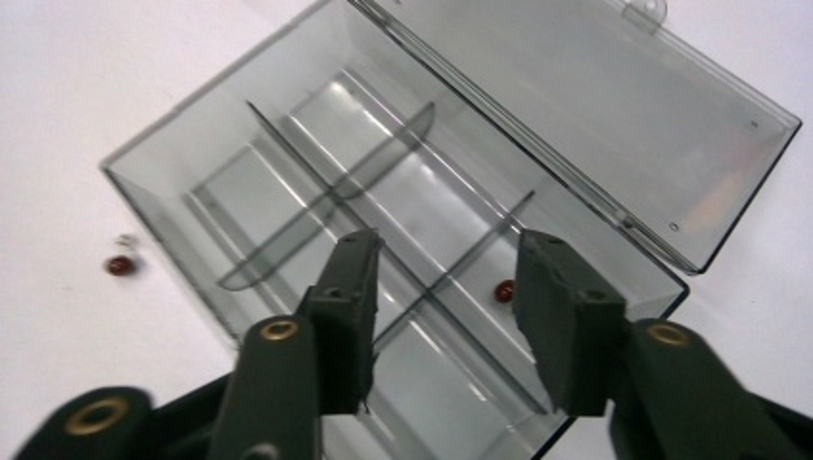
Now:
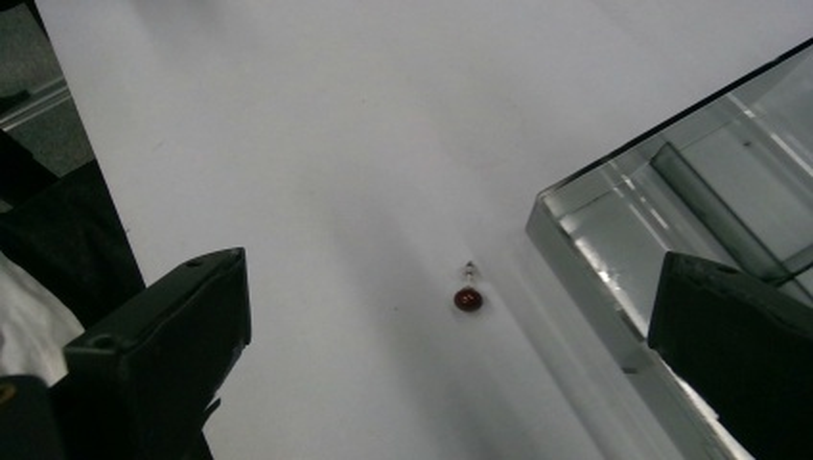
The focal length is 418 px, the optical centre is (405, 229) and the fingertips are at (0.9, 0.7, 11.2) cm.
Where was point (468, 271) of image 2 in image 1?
[120, 243]
